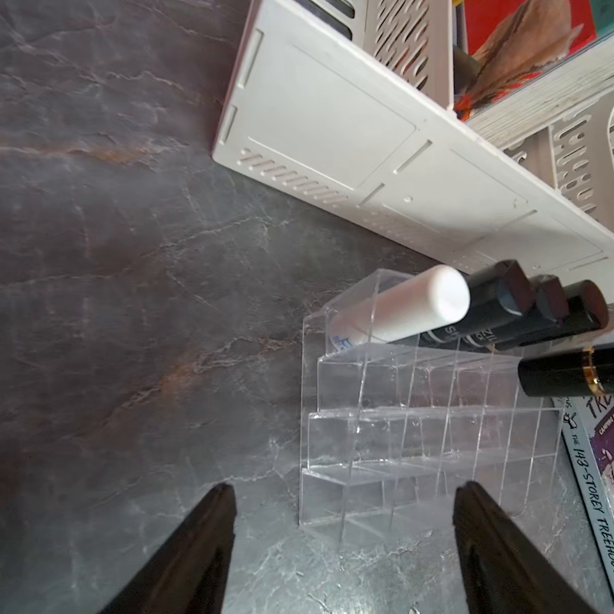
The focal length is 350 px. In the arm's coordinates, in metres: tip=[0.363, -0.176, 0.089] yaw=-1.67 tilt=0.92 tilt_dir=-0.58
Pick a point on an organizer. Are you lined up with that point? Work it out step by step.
Organizer: pixel (340, 126)
Spot straight below the gripper: (256, 470)
Offset right in the picture ≈ 0.007 m
Offset up in the picture ≈ 0.135 m
Picture right, in the arm's axes = (cos(yaw), sin(yaw)) = (cos(-1.67), sin(-1.67)) = (-0.099, -0.995)
Picture up, in the arm's axes = (-sin(yaw), cos(yaw)) = (0.995, -0.099)
Move = offset right * picture right + offset up * picture up = 0.007 * (-0.099, -0.995) + 0.135 * (0.995, -0.099) = (0.134, -0.020) m
Goal = tip + move = (0.363, -0.176) + (0.134, -0.020) = (0.497, -0.196) m
Length of the move = sqrt(0.134^2 + (-0.020)^2) = 0.135 m
Lined up (within 0.02 m)? 0.135 >= 0.02, so no
